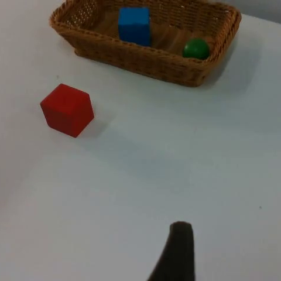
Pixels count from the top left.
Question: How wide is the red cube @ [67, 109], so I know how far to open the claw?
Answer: Around 0.067 m, I'd say.

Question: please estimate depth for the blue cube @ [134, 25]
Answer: Somewhere near 0.591 m.

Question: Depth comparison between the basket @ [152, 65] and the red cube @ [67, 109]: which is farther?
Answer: The basket is further away.

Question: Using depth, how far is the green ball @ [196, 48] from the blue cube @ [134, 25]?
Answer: Straight line: 0.112 m.

